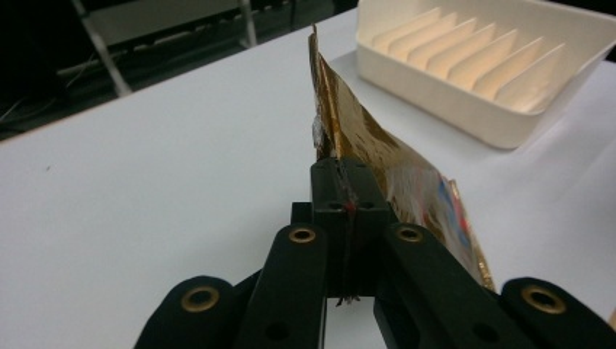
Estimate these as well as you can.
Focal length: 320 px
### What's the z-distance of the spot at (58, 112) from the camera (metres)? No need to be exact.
1.5

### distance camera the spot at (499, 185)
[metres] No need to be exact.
0.3

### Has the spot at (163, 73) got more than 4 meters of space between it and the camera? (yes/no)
no

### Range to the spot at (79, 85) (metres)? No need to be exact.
1.7

